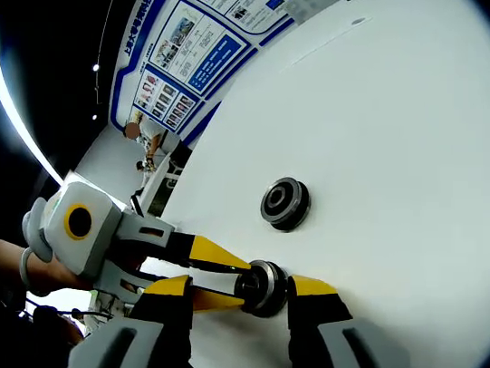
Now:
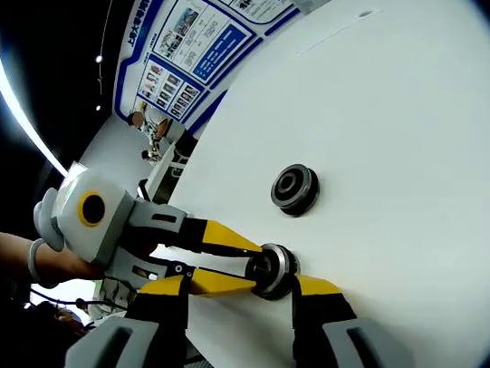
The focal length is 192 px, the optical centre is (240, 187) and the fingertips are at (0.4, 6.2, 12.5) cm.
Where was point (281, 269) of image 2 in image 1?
[270, 286]
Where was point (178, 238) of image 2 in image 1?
[165, 253]
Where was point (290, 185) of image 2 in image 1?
[279, 199]
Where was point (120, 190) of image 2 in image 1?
[107, 203]
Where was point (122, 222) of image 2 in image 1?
[110, 235]
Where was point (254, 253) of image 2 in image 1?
[242, 270]
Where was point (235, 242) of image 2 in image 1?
[222, 259]
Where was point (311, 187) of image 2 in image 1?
[301, 201]
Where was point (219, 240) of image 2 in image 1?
[206, 256]
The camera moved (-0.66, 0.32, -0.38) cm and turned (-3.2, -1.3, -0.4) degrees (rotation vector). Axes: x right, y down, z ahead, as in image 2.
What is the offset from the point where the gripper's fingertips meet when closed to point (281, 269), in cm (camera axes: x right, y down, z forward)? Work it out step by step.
Match in image 1: (270, 286)
Lens distortion: too large to triangulate
Depth by eye ≈ 12.1 cm
Right of the camera ≈ 2.8 cm
Down from the camera ≈ 5.6 cm
Offset = (right, down, depth) - fingertips = (2.8, 5.6, 12.1) - (0.4, 6.2, 12.5) = (2.4, -0.6, -0.4) cm
Between the fingers? maybe
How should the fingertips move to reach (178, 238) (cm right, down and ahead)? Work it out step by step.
Match in image 1: (165, 253)
Lens distortion: too large to triangulate
Depth by eye ≈ 14.9 cm
Right of the camera ≈ -5.0 cm
Down from the camera ≈ 4.2 cm
Offset = (right, down, depth) - fingertips = (-5.0, 4.2, 14.9) - (0.4, 6.2, 12.5) = (-5.4, -2.0, 2.4) cm
Between the fingers? no
